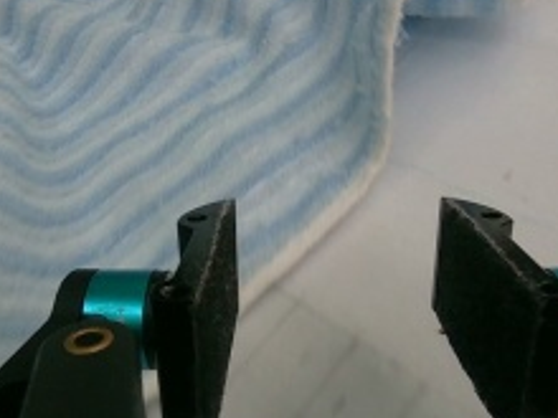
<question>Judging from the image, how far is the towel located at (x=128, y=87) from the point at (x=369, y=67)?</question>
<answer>Best guess: 9.8 centimetres.</answer>
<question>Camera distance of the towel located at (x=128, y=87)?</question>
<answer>The towel located at (x=128, y=87) sits about 22.5 centimetres away.</answer>
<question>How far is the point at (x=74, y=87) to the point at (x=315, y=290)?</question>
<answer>It's about 14.4 centimetres.</answer>
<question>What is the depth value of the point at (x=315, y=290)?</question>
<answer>The camera is 15.1 centimetres from the point at (x=315, y=290).</answer>
